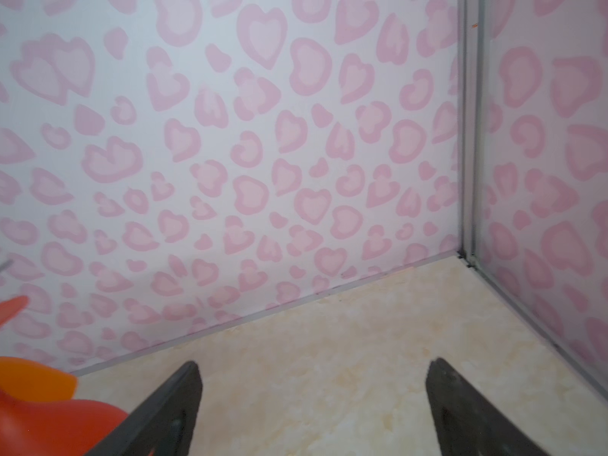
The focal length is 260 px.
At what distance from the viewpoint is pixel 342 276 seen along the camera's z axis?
57.6 centimetres

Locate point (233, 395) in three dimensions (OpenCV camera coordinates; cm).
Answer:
(-12.0, 26.6, 43.4)

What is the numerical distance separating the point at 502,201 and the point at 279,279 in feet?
1.481

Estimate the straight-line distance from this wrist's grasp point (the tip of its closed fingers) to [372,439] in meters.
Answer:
0.319

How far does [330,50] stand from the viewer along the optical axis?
0.391 metres

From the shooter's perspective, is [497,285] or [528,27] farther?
[497,285]

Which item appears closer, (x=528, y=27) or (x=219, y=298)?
(x=528, y=27)

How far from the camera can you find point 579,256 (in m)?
0.331

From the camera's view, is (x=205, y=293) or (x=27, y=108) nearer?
(x=27, y=108)

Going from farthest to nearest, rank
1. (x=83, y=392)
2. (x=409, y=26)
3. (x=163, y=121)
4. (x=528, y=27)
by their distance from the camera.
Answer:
(x=83, y=392)
(x=163, y=121)
(x=409, y=26)
(x=528, y=27)

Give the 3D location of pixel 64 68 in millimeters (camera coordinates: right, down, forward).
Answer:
(-350, -219, 384)

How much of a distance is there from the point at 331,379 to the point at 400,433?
116 millimetres

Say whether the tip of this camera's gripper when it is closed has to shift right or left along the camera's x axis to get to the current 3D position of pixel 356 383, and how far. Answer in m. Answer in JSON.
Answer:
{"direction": "right", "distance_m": 0.079}

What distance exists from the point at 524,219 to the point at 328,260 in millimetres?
349

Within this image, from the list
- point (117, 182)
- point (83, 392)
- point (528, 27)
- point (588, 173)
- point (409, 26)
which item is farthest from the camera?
point (83, 392)

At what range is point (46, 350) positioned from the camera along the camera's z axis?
60.1 centimetres

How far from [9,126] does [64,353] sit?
1.566ft

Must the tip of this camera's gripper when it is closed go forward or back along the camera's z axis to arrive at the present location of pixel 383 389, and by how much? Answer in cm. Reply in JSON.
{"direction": "forward", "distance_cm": 27.2}

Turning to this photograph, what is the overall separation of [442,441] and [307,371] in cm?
38.2

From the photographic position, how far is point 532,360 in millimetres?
335

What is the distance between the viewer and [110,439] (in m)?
0.062

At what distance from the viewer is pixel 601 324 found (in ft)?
1.064

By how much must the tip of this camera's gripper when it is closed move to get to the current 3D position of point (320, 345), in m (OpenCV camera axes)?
(0.029, 0.148, 0.365)

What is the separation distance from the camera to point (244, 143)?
0.442 meters

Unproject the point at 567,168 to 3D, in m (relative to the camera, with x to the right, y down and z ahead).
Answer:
(0.338, -0.072, 0.316)

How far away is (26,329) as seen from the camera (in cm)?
57.0

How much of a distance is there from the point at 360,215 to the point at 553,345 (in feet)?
1.187
